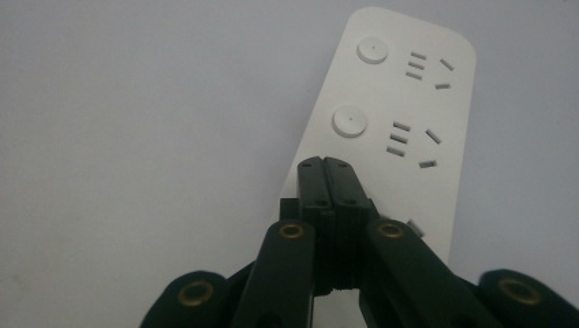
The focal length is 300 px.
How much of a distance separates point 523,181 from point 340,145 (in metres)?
0.114

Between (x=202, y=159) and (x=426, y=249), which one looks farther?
(x=202, y=159)

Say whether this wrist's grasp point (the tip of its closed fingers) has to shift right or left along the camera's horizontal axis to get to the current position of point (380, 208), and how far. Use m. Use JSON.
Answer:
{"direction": "right", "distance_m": 0.026}

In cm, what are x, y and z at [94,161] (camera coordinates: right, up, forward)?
(-9.6, 0.1, 14.6)

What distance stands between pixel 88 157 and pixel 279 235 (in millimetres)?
126

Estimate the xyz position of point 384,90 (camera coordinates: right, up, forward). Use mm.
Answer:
(43, 33, 135)

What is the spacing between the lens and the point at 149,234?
0.443 ft

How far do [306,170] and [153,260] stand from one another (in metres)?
0.087

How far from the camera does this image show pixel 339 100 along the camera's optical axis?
13.1 cm

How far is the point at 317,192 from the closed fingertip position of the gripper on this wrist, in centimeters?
3.2

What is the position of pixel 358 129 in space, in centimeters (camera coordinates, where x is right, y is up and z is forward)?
(2.9, 1.4, 12.4)

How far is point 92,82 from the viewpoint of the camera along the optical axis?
0.162 m

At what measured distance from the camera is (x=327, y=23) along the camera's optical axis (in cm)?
19.1

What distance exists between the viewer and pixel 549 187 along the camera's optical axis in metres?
0.160

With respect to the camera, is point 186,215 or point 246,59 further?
point 246,59

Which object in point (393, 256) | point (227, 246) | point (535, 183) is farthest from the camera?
point (535, 183)

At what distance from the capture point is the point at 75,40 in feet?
0.562

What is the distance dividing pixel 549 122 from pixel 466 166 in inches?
2.63

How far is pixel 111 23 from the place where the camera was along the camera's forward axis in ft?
0.583

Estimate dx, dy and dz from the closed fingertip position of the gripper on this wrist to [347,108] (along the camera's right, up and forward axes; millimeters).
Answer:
(16, 30, 15)

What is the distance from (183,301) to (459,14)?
242 millimetres

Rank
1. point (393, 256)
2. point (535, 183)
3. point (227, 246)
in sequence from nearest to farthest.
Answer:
1. point (393, 256)
2. point (227, 246)
3. point (535, 183)

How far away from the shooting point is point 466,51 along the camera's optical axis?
148 millimetres

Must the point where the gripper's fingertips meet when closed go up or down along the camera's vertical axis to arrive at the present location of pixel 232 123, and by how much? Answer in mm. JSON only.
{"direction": "up", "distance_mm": 28}

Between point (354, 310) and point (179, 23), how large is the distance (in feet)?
0.599

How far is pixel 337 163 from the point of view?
9.6 centimetres

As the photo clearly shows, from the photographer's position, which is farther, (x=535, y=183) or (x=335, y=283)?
(x=535, y=183)
